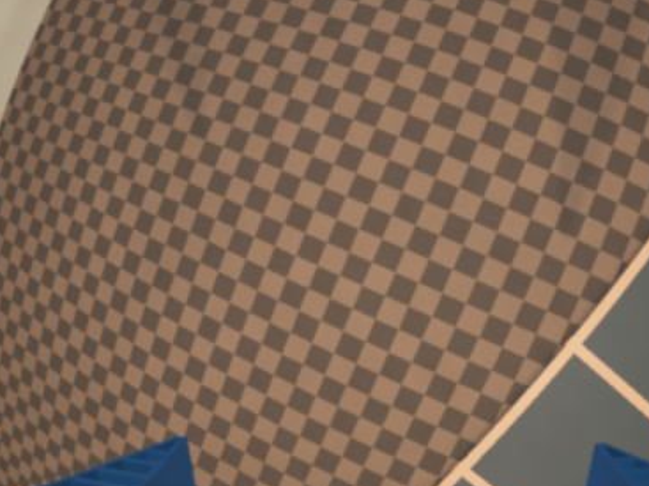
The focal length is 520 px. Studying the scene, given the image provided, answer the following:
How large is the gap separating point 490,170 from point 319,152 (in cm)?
5.9

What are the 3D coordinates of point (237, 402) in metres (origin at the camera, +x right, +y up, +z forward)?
(-0.033, -0.058, 0.185)

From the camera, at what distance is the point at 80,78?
0.694ft

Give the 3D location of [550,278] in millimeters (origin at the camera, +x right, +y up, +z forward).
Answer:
(73, -11, 157)

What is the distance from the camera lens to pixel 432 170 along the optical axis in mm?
168

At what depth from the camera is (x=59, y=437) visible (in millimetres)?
211

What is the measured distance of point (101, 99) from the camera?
8.15 inches

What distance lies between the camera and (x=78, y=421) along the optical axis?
20.7 centimetres

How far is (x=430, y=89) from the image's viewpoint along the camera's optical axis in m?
0.169

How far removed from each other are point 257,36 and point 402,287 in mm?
109

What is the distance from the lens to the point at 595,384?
0.492 ft

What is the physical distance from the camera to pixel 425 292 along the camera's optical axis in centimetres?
16.8

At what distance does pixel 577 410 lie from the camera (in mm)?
151

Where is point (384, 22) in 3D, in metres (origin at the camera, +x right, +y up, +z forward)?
(0.020, 0.079, 0.174)
